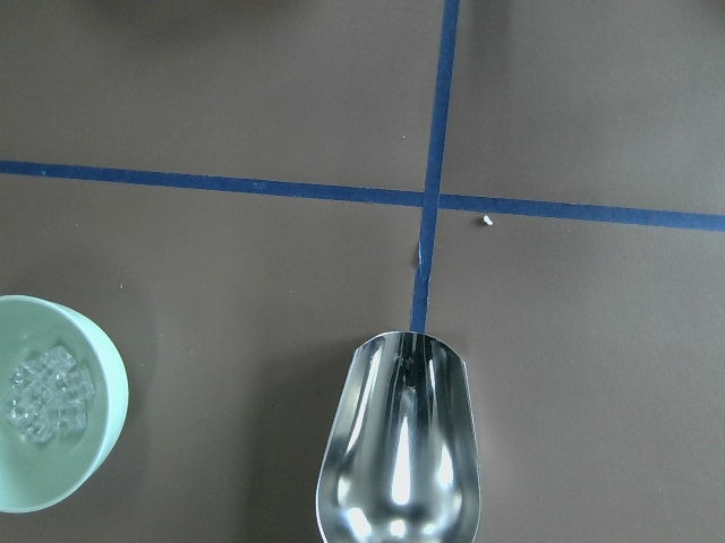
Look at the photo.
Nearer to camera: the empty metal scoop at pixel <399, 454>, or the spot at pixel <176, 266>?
That would be the empty metal scoop at pixel <399, 454>.

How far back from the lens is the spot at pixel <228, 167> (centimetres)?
The camera is 37.2 centimetres from the spot at pixel <228, 167>.

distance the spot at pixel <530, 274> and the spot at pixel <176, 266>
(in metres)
It's about 0.246 metres.

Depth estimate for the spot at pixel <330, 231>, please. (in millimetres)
About 361 millimetres.

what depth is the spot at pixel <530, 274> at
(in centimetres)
The camera is 34.3 centimetres from the spot at pixel <530, 274>.

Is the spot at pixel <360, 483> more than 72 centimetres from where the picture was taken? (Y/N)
N

